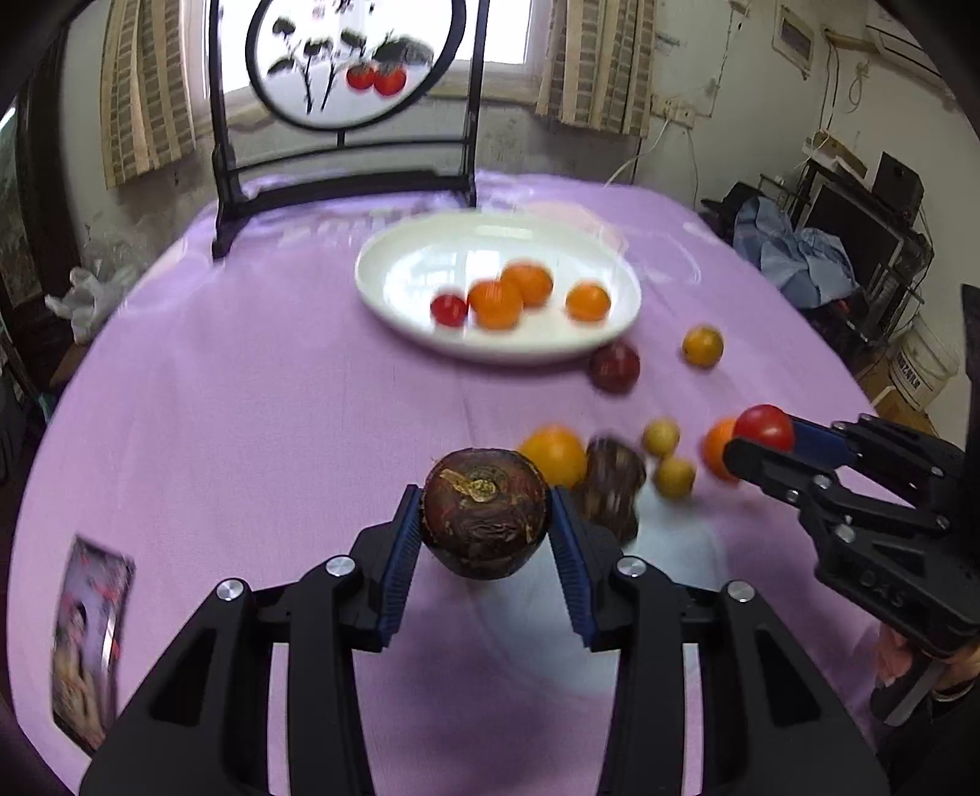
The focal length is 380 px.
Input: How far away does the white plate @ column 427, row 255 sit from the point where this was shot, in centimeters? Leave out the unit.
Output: 36.5
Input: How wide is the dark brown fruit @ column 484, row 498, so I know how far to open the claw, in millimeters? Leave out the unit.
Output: 37
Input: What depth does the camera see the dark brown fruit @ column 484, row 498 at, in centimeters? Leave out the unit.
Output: 10.6
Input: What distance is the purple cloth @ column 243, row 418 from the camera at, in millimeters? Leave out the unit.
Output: 221
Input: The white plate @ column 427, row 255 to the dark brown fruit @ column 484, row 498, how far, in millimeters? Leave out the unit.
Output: 320
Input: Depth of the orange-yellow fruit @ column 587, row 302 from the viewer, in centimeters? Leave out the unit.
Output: 29.0
